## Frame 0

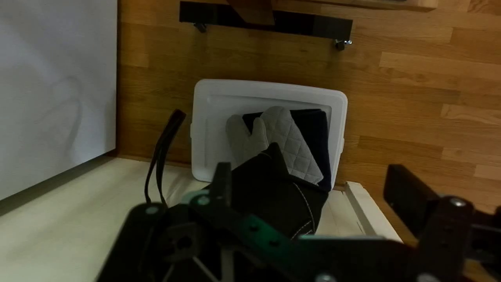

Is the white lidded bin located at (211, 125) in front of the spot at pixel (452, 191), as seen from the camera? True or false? True.
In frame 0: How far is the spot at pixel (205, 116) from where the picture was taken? 34.7 inches from the camera.
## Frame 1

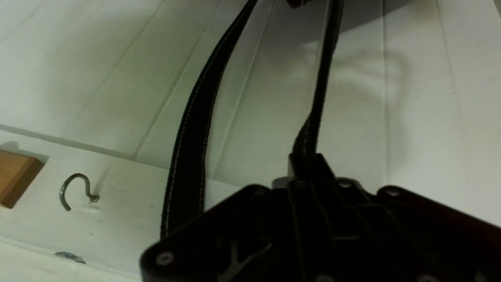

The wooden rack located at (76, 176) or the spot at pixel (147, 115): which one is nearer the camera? The wooden rack located at (76, 176), by the look of it.
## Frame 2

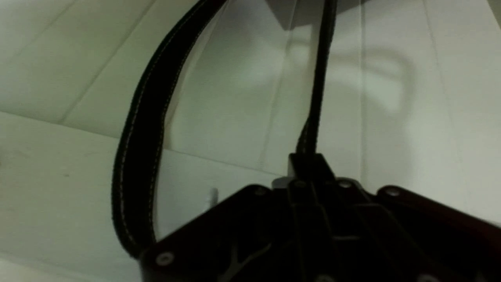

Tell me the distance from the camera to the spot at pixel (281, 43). Looks like 12.2 inches.
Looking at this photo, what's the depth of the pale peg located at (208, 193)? 7.5 inches from the camera.
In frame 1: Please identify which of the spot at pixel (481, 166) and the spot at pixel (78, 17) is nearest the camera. The closer one is the spot at pixel (481, 166).
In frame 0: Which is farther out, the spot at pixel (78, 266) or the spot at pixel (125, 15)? That's the spot at pixel (125, 15).
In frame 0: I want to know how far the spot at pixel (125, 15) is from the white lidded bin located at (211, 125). Close to 20.3 inches.
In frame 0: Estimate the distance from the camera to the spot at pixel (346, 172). Roughly 41.8 inches.
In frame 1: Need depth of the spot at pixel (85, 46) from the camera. Roughly 14.8 inches.
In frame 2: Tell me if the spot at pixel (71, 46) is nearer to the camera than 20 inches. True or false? True.
